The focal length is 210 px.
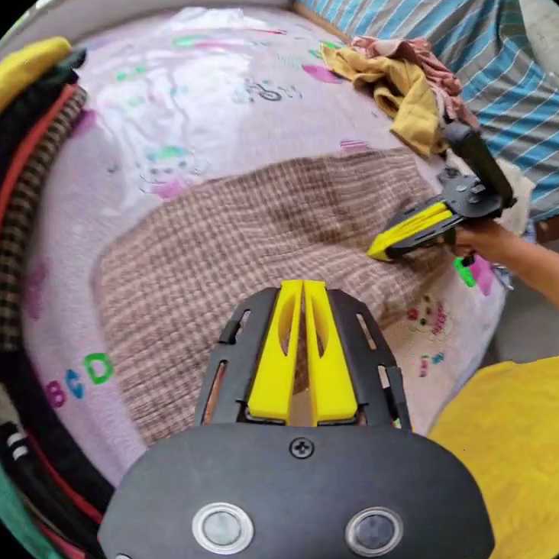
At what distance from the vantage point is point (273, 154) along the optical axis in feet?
1.061

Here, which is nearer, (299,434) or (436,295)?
(299,434)

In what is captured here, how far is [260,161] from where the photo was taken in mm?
312

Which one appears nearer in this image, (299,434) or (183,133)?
(299,434)

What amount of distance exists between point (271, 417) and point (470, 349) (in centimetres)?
49.5

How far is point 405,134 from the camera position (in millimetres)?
441

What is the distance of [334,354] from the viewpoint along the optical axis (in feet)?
0.257

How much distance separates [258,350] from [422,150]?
667 millimetres

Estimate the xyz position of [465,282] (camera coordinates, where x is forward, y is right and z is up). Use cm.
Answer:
(37.3, 42.3, -0.3)

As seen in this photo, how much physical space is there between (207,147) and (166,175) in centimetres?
8.1

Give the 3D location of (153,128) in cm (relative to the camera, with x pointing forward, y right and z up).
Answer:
(28.6, -22.6, 26.2)

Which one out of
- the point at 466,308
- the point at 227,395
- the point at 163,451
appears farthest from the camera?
the point at 466,308

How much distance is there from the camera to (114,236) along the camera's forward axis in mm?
231

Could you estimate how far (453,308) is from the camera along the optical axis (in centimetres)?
34.0

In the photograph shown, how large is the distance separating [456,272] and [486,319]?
16.4 centimetres

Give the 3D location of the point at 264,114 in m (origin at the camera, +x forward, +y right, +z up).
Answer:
(0.350, -0.035, 0.322)

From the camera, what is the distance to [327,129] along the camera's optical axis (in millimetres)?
381

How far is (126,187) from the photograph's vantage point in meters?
0.250

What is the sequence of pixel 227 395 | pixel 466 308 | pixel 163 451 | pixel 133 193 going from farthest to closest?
pixel 466 308
pixel 133 193
pixel 227 395
pixel 163 451

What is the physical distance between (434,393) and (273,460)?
388mm

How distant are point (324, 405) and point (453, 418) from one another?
37.4 cm

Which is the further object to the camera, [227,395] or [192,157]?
[192,157]

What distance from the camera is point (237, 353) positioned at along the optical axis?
80mm
